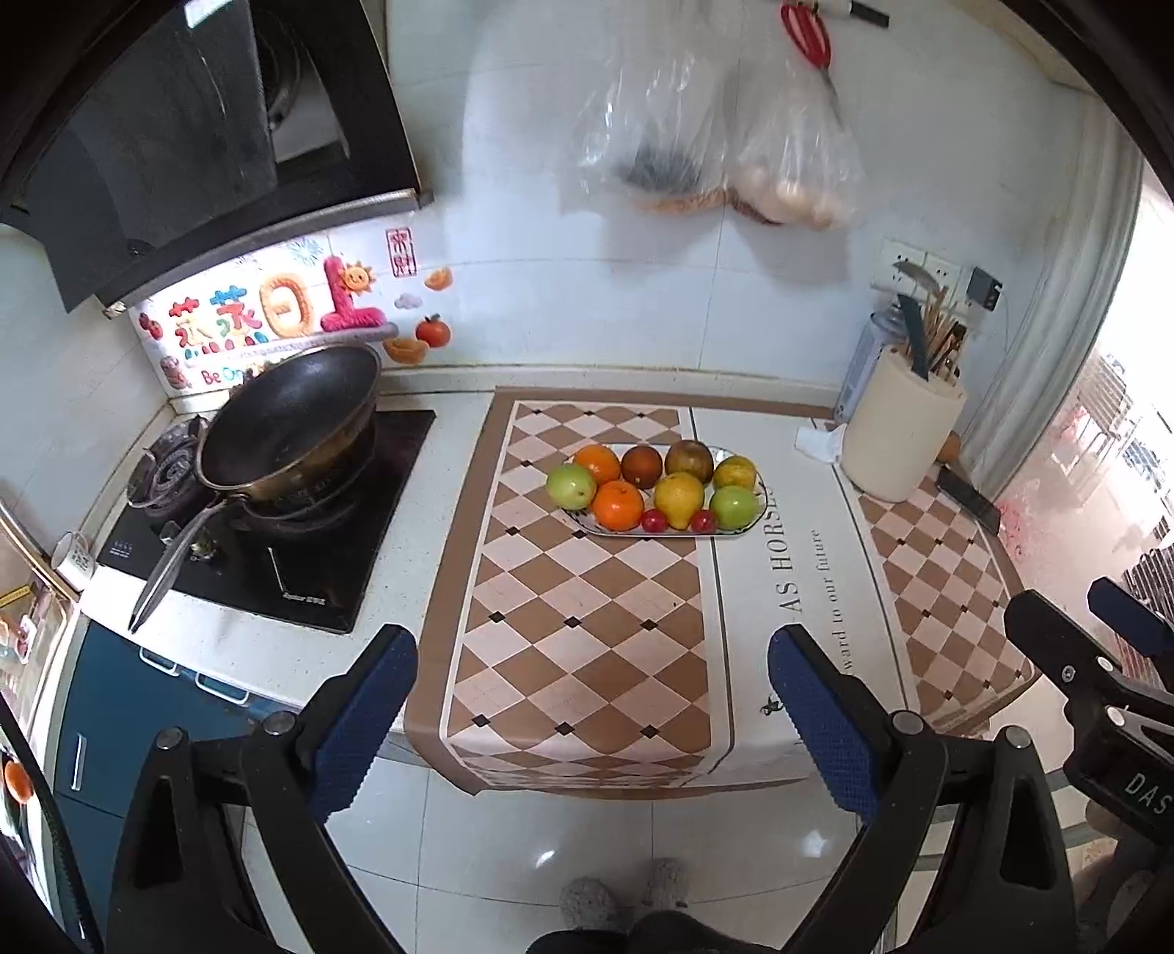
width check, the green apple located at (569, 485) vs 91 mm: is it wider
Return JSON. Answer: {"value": false}
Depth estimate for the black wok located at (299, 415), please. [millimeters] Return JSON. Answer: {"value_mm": 594}
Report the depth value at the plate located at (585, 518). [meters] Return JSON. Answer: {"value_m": 0.548}
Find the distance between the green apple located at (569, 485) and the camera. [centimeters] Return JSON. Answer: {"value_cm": 50.5}
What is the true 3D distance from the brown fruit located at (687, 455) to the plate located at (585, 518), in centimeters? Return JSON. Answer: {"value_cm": 15.1}
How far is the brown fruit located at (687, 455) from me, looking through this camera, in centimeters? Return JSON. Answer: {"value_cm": 55.7}
